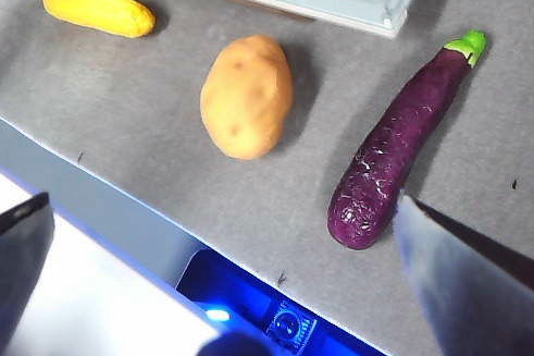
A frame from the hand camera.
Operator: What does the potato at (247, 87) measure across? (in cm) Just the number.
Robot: 6.3
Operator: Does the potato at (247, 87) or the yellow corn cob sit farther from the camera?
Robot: yellow corn cob
